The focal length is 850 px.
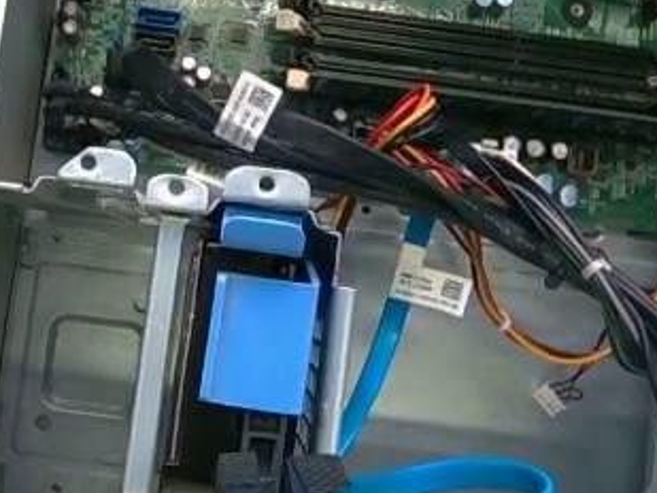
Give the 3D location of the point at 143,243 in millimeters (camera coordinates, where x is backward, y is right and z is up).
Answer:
(-317, -70, 1)

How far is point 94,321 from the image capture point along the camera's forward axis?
0.315 m

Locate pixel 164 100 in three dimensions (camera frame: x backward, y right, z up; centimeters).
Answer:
(-25.1, -5.0, 4.4)

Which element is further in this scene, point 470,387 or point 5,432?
point 470,387

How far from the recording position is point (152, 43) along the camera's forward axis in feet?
0.990

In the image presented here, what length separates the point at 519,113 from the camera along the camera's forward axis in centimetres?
30.5

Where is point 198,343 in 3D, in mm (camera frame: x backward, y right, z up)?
(-174, -27, -20)

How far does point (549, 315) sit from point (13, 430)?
0.208 meters

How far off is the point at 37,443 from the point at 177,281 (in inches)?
6.83

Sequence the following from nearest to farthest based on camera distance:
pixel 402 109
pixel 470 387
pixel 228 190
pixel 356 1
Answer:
pixel 228 190, pixel 402 109, pixel 356 1, pixel 470 387

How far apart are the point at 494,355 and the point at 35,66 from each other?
20.2cm

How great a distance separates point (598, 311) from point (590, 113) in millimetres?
84

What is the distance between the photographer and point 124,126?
259 mm

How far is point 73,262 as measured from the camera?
1.029ft

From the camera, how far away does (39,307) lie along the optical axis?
0.312m

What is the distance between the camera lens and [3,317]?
0.299m

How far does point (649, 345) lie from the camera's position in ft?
0.848

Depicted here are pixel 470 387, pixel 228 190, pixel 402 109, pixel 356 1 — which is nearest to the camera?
pixel 228 190

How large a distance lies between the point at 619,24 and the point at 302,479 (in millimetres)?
245

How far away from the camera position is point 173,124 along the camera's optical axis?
9.79 inches

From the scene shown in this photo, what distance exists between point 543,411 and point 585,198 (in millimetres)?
83

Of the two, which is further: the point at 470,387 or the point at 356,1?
the point at 470,387

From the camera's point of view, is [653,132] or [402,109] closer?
[402,109]
